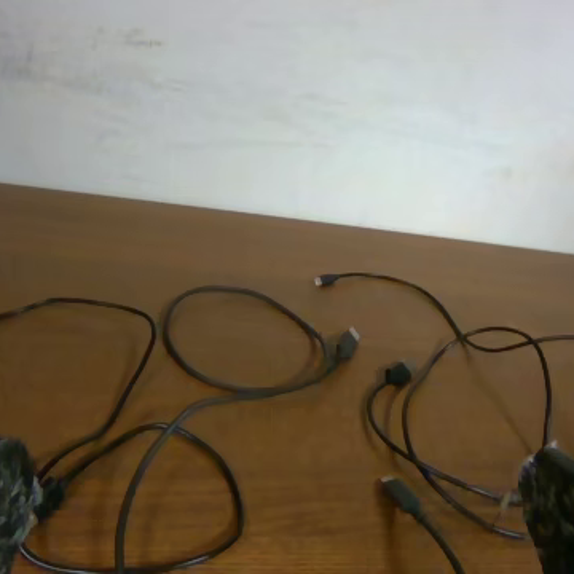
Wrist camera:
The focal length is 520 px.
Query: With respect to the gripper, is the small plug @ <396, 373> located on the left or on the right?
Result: right
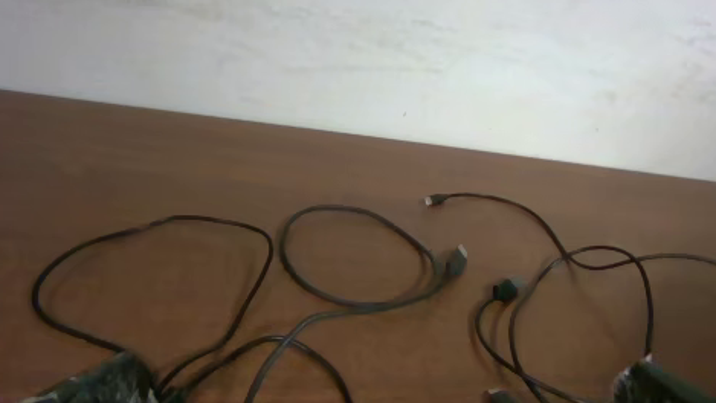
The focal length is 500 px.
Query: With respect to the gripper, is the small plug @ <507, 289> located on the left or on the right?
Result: right
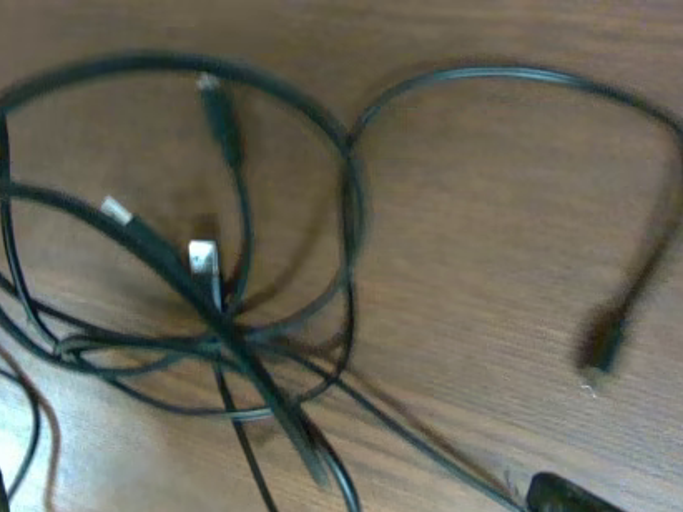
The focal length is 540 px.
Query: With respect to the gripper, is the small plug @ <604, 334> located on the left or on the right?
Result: right
